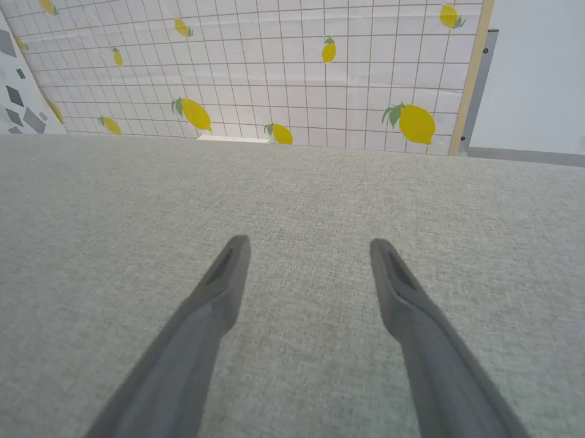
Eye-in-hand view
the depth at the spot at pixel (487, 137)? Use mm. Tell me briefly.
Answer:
794 mm or so.
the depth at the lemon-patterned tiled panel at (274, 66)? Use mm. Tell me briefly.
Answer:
697 mm or so.
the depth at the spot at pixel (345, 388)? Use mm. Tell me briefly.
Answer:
97 mm or so.
